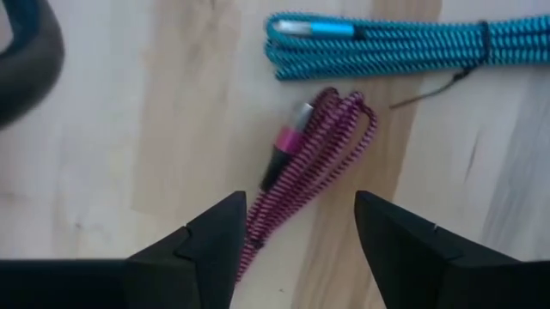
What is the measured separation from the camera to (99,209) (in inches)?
5.76

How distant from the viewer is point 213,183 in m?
0.14

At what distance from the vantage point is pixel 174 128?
0.14 m

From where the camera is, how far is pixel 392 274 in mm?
79

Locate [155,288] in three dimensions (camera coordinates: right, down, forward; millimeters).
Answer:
(-19, 21, 44)

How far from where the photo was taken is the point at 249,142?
133 millimetres

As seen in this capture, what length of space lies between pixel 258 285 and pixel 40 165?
0.13m

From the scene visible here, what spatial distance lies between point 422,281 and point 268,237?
0.253ft

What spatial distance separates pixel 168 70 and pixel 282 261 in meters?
0.11

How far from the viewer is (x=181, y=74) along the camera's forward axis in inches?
5.21

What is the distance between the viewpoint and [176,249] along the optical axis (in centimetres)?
6.3

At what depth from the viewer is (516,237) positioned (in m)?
0.12

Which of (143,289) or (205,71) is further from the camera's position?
(205,71)

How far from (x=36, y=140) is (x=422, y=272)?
18.3 cm

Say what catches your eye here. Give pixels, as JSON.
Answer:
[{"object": "magenta cable", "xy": [311, 154]}, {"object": "teal cable", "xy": [388, 47]}]

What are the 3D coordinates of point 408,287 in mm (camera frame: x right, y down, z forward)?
(34, 34, 72)

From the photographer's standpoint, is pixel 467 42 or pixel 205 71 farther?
pixel 205 71

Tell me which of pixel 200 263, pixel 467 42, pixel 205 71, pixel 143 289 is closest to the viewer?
pixel 143 289
